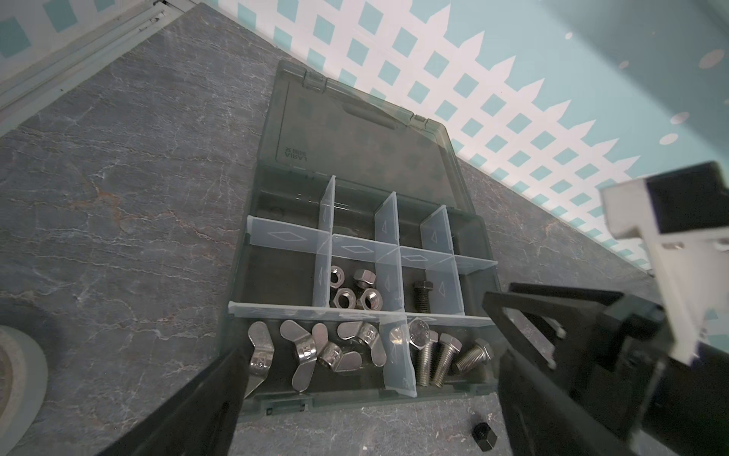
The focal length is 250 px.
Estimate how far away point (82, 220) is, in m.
0.210
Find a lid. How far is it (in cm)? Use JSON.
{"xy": [332, 130], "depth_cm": 36.4}
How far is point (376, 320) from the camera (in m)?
0.253
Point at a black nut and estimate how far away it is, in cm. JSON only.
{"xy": [484, 436], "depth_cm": 26.2}
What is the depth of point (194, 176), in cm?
26.3
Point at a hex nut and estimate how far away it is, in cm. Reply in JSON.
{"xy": [363, 276], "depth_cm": 26.8}
